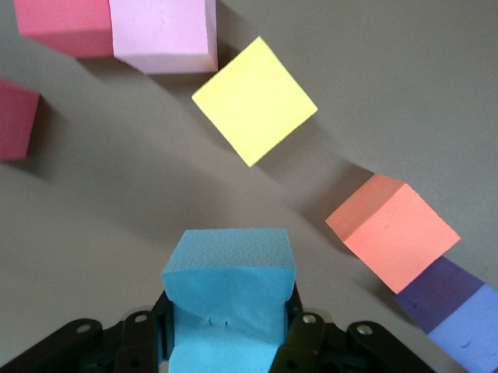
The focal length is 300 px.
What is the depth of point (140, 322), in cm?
11.3
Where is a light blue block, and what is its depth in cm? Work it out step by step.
Location: (229, 279)
Opposite edges: (172, 301), (285, 301)
Size in the image = 285 - 172 = 113 px
Actual size ≈ 5.0 cm
Distance = focal length * actual size / size in the image = 300 * 5.0 / 113 = 13.3 cm
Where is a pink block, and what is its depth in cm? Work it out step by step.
Location: (73, 27)
Opposite edges: (19, 29), (110, 29)
Size in the image = 110 - 19 = 91 px
Actual size ≈ 5.9 cm
Distance = focal length * actual size / size in the image = 300 * 5.9 / 91 = 19.5 cm
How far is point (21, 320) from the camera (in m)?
0.30
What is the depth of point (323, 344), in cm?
10.4
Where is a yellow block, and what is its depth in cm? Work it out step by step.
Location: (253, 100)
Opposite edges: (225, 67), (284, 137)
Size in the image = sqrt((284 - 225)^2 + (137 - 67)^2) = 92 px
Actual size ≈ 6.0 cm
Distance = focal length * actual size / size in the image = 300 * 6.0 / 92 = 19.6 cm
